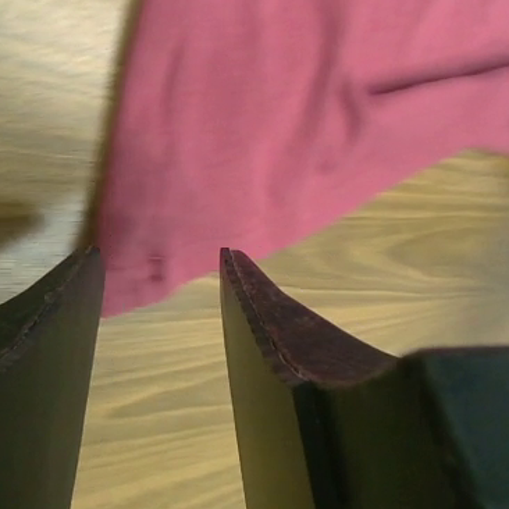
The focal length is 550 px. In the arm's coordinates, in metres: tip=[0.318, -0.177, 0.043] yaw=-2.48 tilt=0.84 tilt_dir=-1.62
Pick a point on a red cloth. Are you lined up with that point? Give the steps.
Red cloth: pixel (359, 18)
Spot straight below the gripper: (105, 228)
Offset right in the image ≈ 0.114 m
Offset up in the image ≈ 0.065 m
Image right, in the arm's axes = (cos(yaw), sin(yaw)) = (cos(-2.48), sin(-2.48)) = (-0.789, -0.614)
Image up, in the arm's axes = (-sin(yaw), cos(yaw)) = (0.614, -0.789)
Move = offset right × image right + offset up × image up = 0.114 × (-0.789, -0.614) + 0.065 × (0.614, -0.789) = (-0.050, -0.121) m
New position = tip + move = (0.318, -0.177) + (-0.050, -0.121) = (0.268, -0.298) m
Length of the move = √((-0.050)² + (-0.121)²) = 0.131 m
Lined up (within 0.02 m)? 0.131 ≥ 0.02, so no
